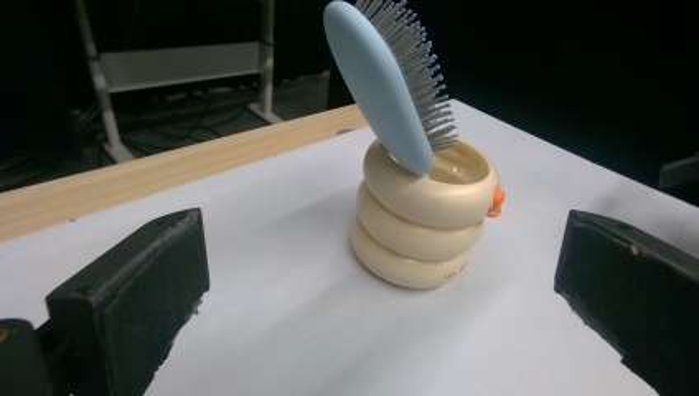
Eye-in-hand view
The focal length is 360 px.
* **pixel (84, 48) distance from lens (feet):** 4.0
* **closer one (pixel (315, 58), pixel (216, 337)):** pixel (216, 337)
* **larger camera distance pixel (347, 89) or pixel (319, 42):** pixel (319, 42)
* **pixel (442, 344) depth from viewpoint (feet):** 0.8
* **pixel (467, 233) depth from viewpoint (feet):** 0.8
* **d(pixel (84, 48), pixel (442, 344)) (feet):** 4.9
